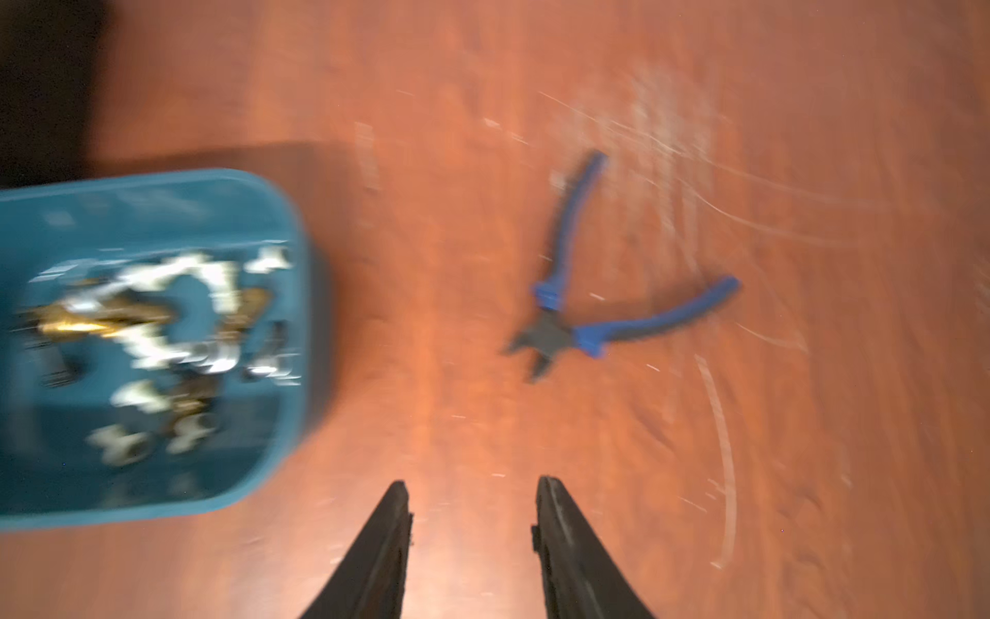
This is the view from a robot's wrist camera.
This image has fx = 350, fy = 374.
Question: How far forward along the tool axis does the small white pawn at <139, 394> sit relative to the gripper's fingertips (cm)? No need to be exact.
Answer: 12 cm

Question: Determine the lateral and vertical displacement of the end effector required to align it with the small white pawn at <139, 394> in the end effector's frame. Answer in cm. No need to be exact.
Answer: left by 23 cm, down by 6 cm

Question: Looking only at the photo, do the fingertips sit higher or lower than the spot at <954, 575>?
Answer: higher

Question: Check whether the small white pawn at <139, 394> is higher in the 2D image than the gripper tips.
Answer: yes

